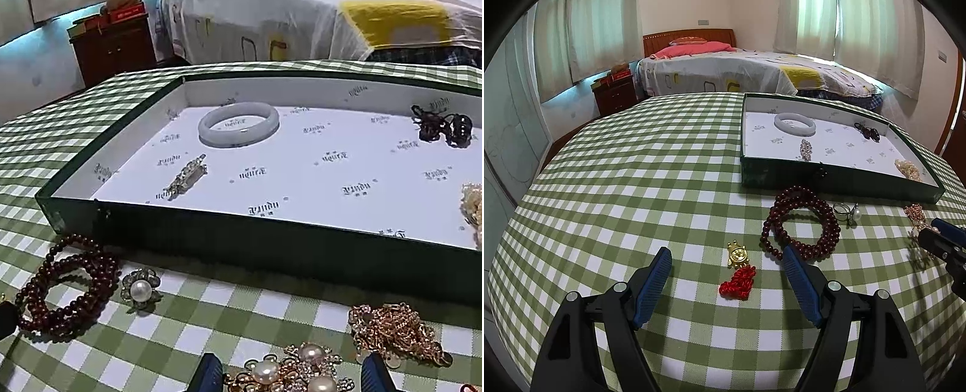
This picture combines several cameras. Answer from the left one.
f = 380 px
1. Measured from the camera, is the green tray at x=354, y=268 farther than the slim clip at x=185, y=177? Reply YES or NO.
NO
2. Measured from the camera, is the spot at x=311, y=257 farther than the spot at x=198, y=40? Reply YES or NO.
NO
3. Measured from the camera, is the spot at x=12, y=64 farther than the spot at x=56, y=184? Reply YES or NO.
YES
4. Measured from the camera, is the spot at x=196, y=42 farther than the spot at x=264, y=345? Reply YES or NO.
YES
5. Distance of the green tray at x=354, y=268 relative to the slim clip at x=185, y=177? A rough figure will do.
6 inches
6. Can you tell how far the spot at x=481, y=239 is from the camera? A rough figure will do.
7 inches
